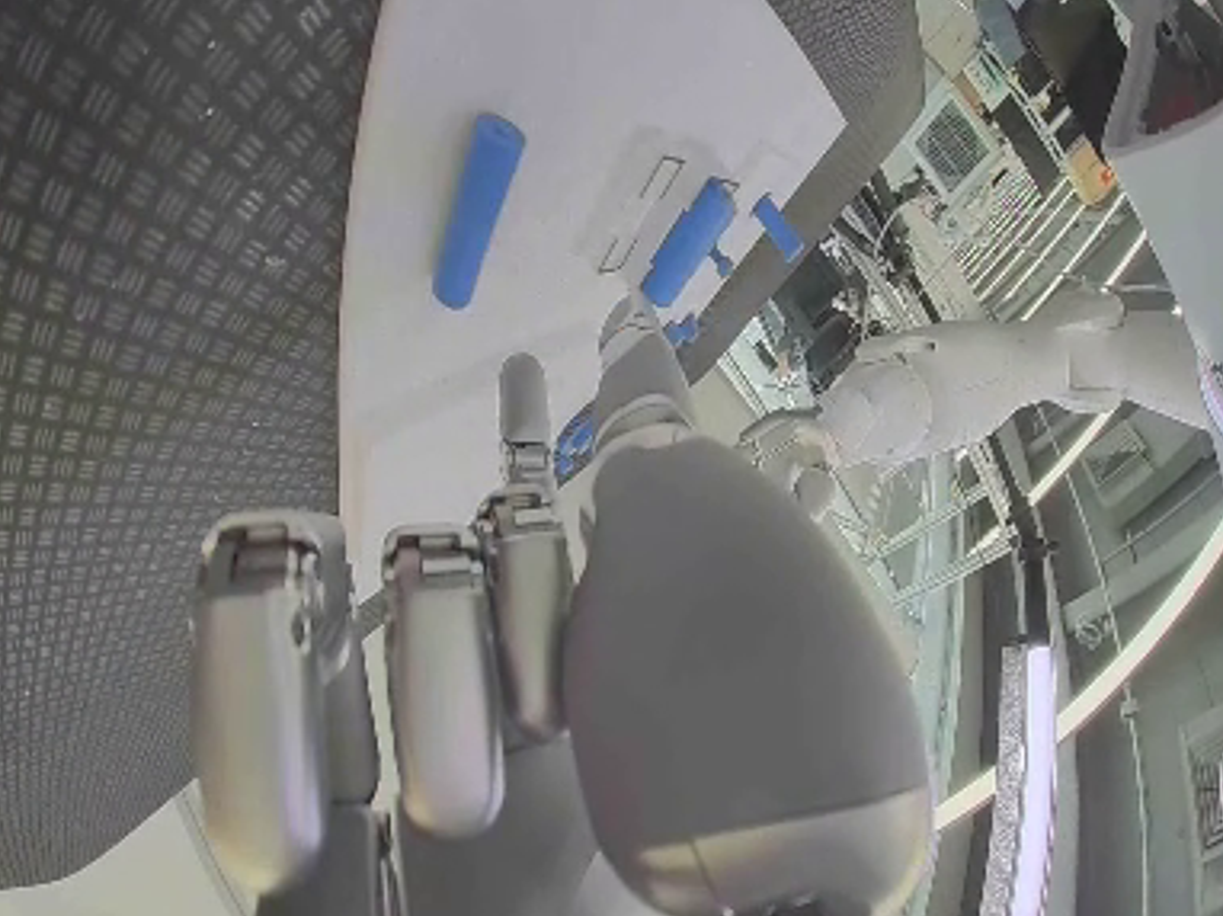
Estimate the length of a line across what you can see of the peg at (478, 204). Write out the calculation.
True span ~ 4.9 cm
Opposite edges: (451, 305), (502, 120)
Span in pixels = sqrt((502 - 451)**2 + (305 - 120)**2) = 192 px
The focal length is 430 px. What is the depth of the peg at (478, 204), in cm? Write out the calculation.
Distance from the camera = focal length * true span / span in pixels = 430 * 4.9 / 192 = 11.0 cm
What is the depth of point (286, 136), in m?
0.067
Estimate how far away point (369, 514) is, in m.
0.219
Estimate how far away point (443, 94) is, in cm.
8.7
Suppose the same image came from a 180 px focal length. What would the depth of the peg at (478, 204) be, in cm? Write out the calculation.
Distance from the camera = focal length * true span / span in pixels = 180 * 4.9 / 192 = 4.6 cm
